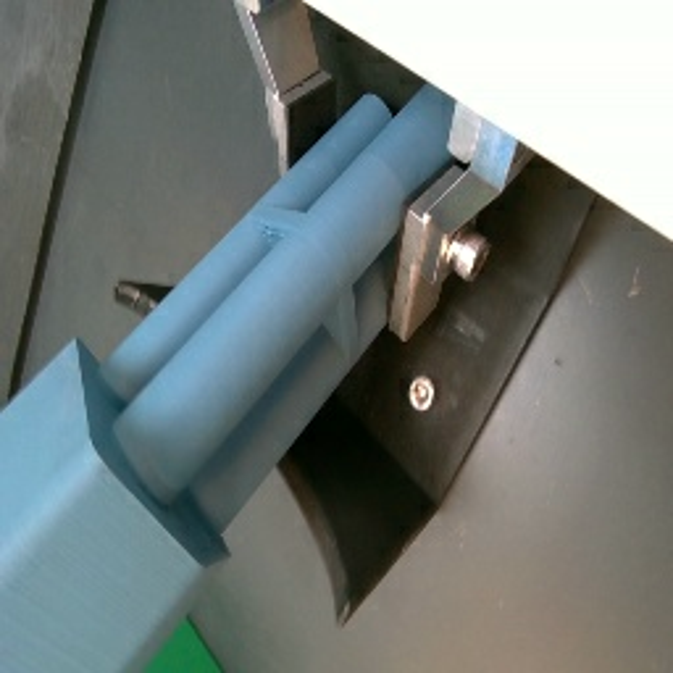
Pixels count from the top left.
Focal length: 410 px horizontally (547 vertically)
<question>The surface at x=385, y=138 — depth? I need it in mm.</question>
<answer>117</answer>
<question>The surface at x=408, y=258 — depth? I need it in mm.</question>
<answer>115</answer>
<question>The surface at x=590, y=490 — depth? I need it in mm.</question>
<answer>137</answer>
<question>The surface at x=103, y=38 — depth? I need it in mm.</question>
<answer>291</answer>
<question>The surface at x=93, y=571 — depth? I need it in mm.</question>
<answer>79</answer>
<question>The surface at x=353, y=529 — depth? I need it in mm.</question>
<answer>122</answer>
<question>From this vantage point, how far off is the surface at x=584, y=466? I need it in mm.</question>
<answer>138</answer>
<question>How far is the surface at x=590, y=490 away from the surface at x=385, y=138? I need it in mm.</question>
<answer>110</answer>
